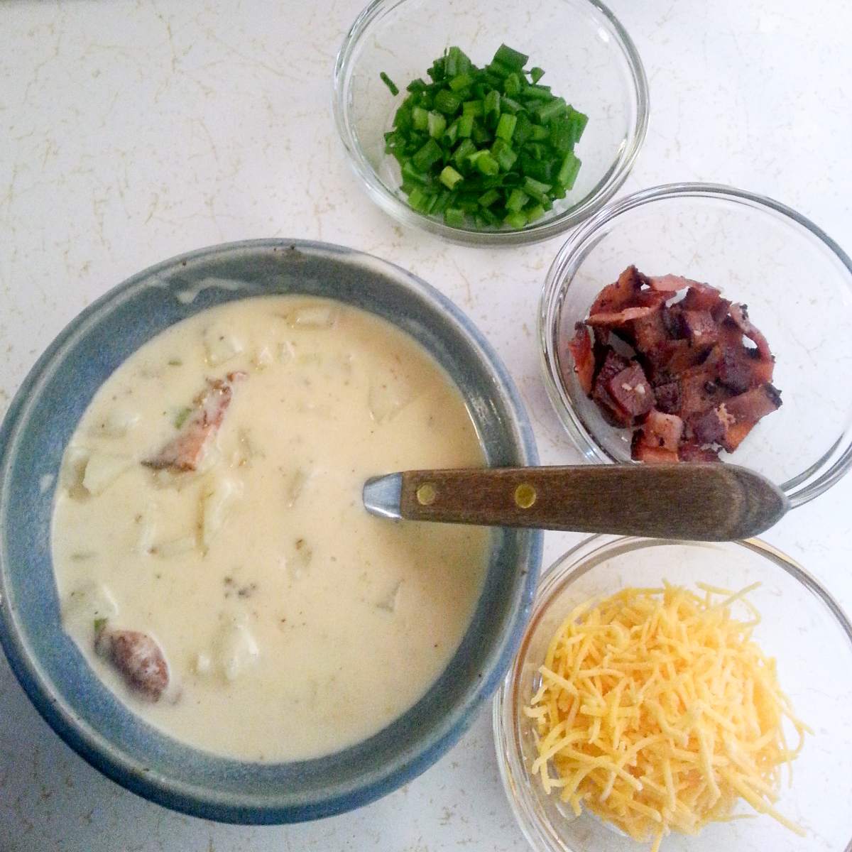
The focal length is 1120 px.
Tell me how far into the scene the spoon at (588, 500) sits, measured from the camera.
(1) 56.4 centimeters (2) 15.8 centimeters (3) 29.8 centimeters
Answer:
3
